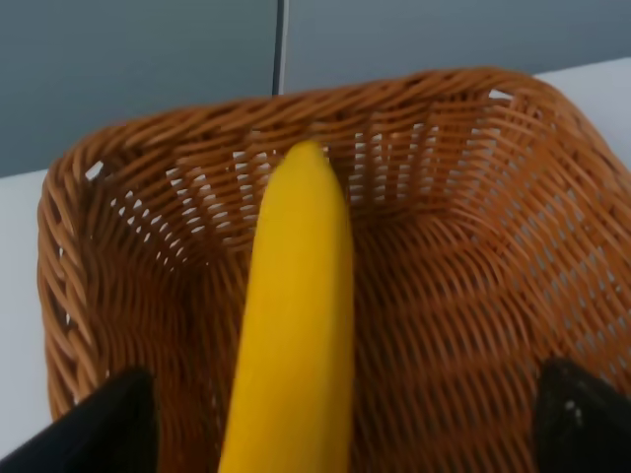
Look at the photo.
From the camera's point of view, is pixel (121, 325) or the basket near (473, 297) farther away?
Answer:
The basket near (473, 297).
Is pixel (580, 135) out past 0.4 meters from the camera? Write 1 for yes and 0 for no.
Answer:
0
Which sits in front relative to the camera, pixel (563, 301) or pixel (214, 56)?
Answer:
Pixel (563, 301).
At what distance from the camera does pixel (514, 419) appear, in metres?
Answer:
About 0.209 meters.
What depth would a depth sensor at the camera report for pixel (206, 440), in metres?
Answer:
About 0.196 meters.
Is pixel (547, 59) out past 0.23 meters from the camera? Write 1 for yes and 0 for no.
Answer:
1
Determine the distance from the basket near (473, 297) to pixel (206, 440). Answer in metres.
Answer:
About 0.112 meters.
